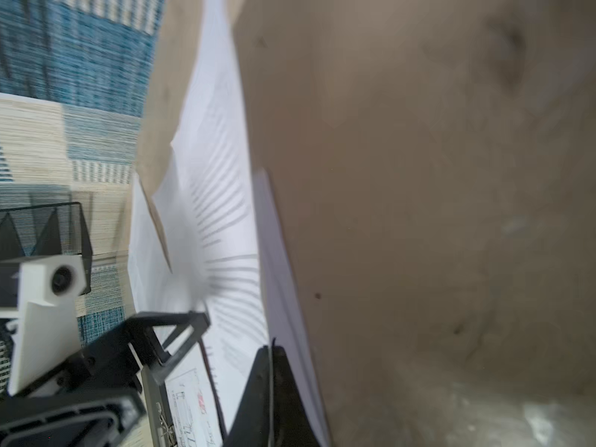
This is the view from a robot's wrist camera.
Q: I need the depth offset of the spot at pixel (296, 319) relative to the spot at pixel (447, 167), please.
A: 60 mm.
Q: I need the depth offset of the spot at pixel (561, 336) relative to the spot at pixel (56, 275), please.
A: -99 mm.
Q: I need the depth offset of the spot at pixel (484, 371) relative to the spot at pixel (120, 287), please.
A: -659 mm.
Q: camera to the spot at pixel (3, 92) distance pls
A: 298 mm.
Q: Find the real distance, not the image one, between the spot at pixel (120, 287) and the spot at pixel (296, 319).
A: 836 mm.
